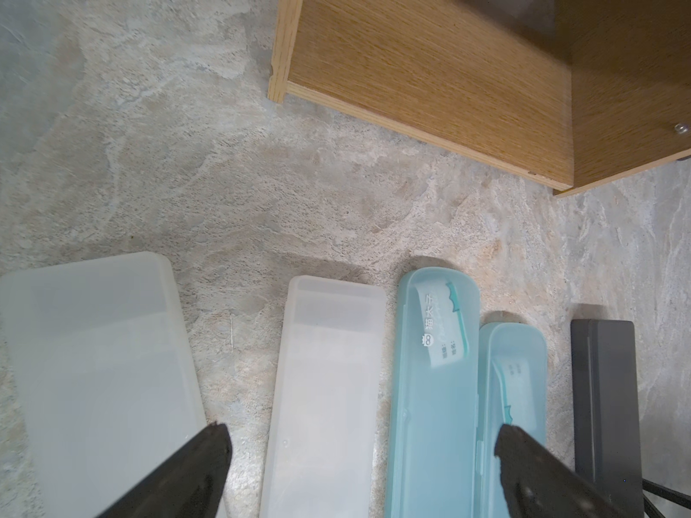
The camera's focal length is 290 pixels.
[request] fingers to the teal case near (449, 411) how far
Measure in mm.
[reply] 162 mm.
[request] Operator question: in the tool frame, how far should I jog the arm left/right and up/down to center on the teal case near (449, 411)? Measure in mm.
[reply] Right: 68 mm, down: 111 mm.
